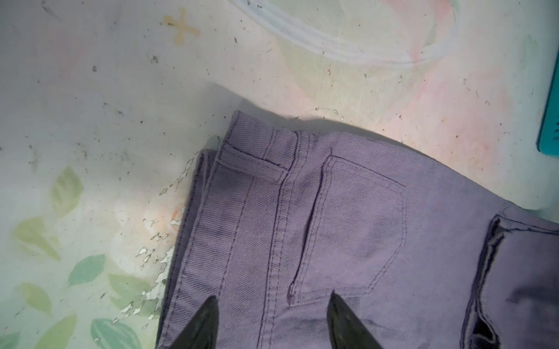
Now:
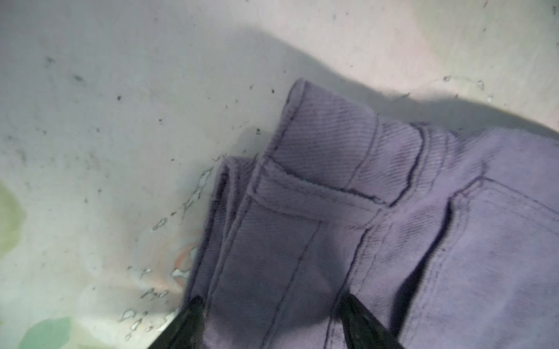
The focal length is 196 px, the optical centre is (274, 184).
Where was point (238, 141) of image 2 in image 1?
[207, 143]
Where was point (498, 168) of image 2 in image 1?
[340, 151]
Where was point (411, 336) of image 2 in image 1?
[312, 245]
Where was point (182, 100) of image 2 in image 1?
[176, 122]
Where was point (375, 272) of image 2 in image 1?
[288, 211]
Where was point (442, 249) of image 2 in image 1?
[320, 194]
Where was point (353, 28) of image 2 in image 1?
[264, 86]
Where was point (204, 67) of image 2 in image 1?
[187, 105]
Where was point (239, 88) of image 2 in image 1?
[206, 116]
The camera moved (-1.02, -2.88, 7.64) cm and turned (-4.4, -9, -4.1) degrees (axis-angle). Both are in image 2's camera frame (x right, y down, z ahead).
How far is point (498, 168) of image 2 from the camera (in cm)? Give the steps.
In image 1: (340, 151)
Lens distortion: small
Without the rotation = (340, 151) rotated by (4.4, 9, 4.1) degrees = (381, 139)
Disparity in x = 381 - 498 = -117 px
Pixels from centre = 381 - 274 = 107 px
Depth = (focal length * move right - pixels from centre * move ahead) / disparity = (196 * (-1.02) - 107 * 7.64) / (-117) = (-199.92 - 817.48) / (-117) = -1017.4 / (-117) = 8.7 cm
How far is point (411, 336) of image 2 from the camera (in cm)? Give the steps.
In image 1: (312, 245)
Lens distortion: small, but non-square pixels can throw off triangulation
Depth by eye ~ 10.1 cm
